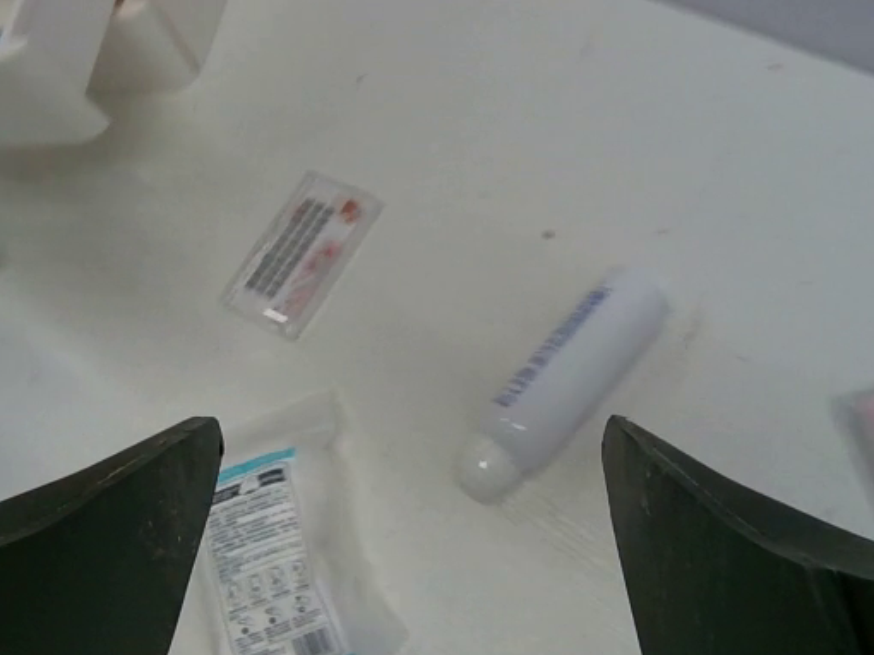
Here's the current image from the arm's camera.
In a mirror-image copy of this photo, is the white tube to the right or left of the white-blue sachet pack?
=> Left.
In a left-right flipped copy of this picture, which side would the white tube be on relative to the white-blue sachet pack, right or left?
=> Left.
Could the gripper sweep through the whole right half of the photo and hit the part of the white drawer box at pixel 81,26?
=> No.
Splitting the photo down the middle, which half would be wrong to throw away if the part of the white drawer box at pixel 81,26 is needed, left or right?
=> Left.
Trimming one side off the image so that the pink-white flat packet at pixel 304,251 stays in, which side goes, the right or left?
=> Right.
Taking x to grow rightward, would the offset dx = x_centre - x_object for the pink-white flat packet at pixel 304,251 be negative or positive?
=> Positive.
